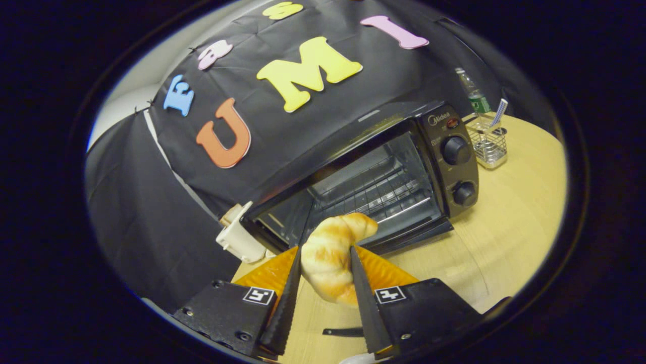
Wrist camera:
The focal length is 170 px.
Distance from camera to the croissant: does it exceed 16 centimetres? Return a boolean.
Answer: false
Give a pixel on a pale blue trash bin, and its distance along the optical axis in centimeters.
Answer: not in this picture
